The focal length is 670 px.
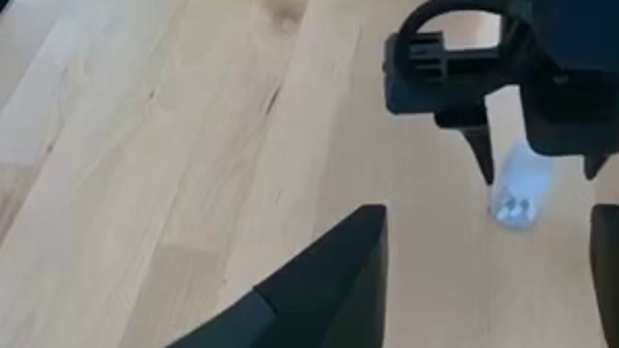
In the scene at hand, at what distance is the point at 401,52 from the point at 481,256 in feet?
0.513

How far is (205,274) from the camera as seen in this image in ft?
1.436

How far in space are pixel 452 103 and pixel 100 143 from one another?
26.8 centimetres

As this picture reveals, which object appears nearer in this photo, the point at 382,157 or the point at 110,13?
the point at 382,157

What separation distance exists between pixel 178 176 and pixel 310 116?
0.100 metres

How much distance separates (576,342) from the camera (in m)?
0.393

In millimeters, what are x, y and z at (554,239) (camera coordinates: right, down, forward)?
(163, 45, 429)

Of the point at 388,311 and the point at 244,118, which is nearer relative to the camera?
the point at 388,311

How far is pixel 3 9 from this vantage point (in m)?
0.578

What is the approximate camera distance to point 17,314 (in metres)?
0.435

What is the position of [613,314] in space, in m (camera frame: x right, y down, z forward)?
(0.045, 0.021, 0.094)

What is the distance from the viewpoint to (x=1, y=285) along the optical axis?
0.446 m

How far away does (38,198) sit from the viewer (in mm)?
476

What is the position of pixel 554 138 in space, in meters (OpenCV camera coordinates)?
(0.109, -0.015, 0.284)

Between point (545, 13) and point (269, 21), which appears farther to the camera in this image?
point (269, 21)

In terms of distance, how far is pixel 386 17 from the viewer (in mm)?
544

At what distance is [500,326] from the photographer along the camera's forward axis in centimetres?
40.3

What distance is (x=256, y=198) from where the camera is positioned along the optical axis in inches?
18.24

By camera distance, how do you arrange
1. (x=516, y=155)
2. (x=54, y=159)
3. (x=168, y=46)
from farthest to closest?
(x=168, y=46) → (x=54, y=159) → (x=516, y=155)

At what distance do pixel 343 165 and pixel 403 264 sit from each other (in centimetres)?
8.5

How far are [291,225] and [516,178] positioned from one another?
15.0cm

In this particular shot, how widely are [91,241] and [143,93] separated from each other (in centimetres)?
11.9

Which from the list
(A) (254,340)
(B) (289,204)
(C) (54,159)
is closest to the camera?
(A) (254,340)
